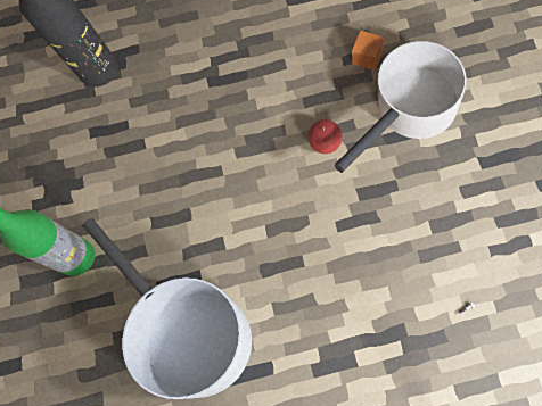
(1) What's the depth to the spot at x=224, y=344?
a: 53.5 cm b: 112.5 cm c: 25.4 cm d: 12.1 cm
Solution: b
(2) Depth reading at the bottle @ x=38, y=238?
a: 162.8 cm b: 398.9 cm c: 104.0 cm d: 254.9 cm
Solution: c
(3) So how far is the bottle @ x=38, y=238 from the pot @ x=415, y=92?
a: 76.3 cm b: 43.8 cm
Solution: a
